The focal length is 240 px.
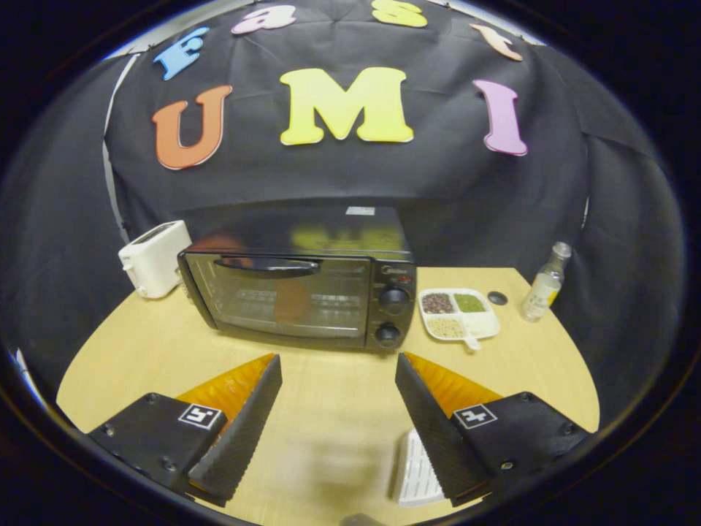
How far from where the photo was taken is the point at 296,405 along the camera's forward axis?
0.26 m

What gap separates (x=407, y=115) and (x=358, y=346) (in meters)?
0.66

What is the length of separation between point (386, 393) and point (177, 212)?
823 millimetres

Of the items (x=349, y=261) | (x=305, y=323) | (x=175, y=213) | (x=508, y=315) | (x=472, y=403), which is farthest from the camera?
(x=175, y=213)

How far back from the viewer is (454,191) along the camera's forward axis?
0.60m

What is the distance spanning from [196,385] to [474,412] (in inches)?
15.34

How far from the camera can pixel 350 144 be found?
0.57 metres

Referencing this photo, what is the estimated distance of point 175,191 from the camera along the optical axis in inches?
22.83

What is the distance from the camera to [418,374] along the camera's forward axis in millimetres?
114

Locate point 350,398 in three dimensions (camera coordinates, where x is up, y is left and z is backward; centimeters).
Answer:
(-21.9, -0.2, -27.9)

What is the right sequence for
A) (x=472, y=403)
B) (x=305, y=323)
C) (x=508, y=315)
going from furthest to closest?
(x=508, y=315) > (x=305, y=323) > (x=472, y=403)

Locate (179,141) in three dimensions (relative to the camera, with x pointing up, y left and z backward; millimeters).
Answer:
(456, 541, -497)

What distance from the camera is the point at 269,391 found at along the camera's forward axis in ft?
0.36

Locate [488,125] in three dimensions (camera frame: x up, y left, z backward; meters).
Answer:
(0.467, -0.412, -0.480)

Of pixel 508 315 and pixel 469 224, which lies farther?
pixel 469 224

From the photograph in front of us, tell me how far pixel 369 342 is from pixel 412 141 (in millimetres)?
580

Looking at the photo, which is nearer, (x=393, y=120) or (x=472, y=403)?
(x=472, y=403)

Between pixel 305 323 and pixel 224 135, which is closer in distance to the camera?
pixel 305 323

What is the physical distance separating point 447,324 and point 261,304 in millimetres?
322

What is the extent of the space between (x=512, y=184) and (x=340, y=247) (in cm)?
65.1

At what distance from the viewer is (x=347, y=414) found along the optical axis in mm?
253

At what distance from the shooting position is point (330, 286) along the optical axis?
0.29 metres

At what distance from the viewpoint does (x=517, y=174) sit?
21.58 inches
